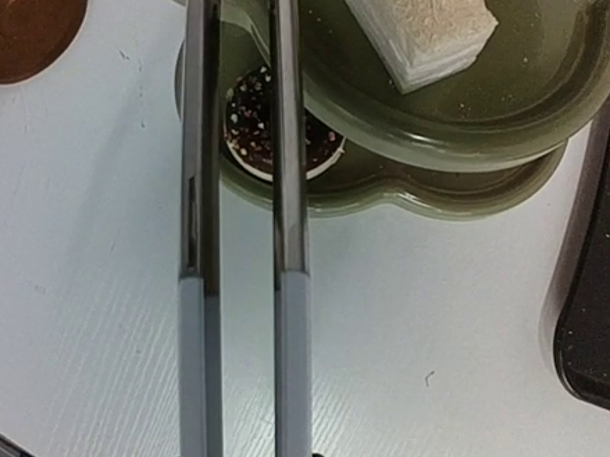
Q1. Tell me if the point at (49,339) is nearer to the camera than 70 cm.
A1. Yep

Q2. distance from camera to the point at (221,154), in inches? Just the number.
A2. 10.4

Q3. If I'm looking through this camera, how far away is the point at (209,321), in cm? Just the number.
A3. 6.9

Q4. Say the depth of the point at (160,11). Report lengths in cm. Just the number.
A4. 28.9

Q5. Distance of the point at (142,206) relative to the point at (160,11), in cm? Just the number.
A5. 13.4

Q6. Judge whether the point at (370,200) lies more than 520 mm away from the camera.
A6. Nope

